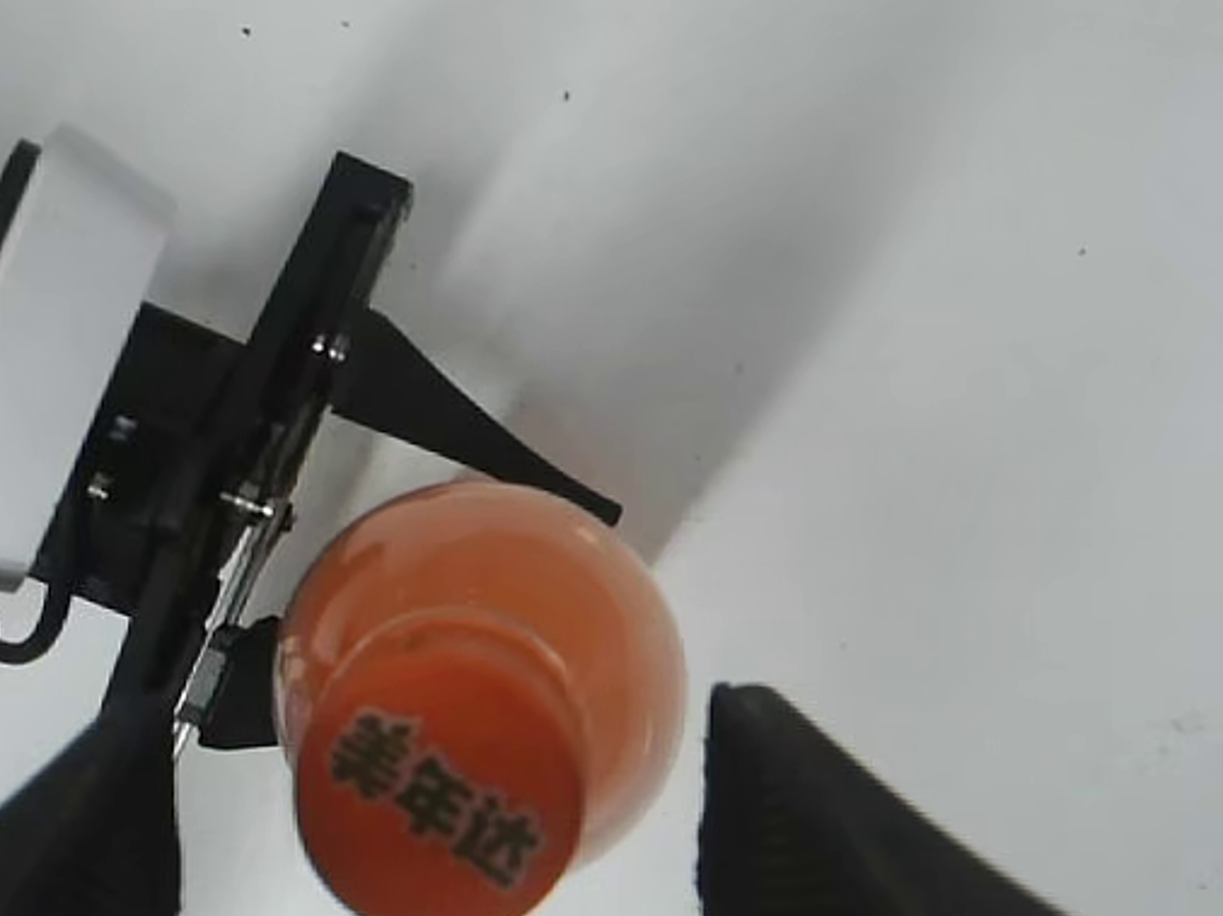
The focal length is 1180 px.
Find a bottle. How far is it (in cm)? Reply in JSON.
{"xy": [479, 675], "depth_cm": 11.0}
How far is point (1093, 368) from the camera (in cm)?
33.2
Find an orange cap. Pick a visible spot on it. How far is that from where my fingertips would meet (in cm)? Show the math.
Where the fingertips would meet: pixel (444, 785), depth ≈ 12.1 cm
Orange cap: pixel (441, 755), depth ≈ 10.9 cm
Ahead = object depth - fingertip depth = 10.9 - 12.1 = -1.2 cm
Right of the fingertips ≈ 0.0 cm
Down from the fingertips ≈ -0.5 cm
Total distance = √(ahead² + right² + down²) = √((-1.2)² + 0.0² + (-0.5)²) = 1.3 cm
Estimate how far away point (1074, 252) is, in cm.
33.1
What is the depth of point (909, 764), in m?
0.343
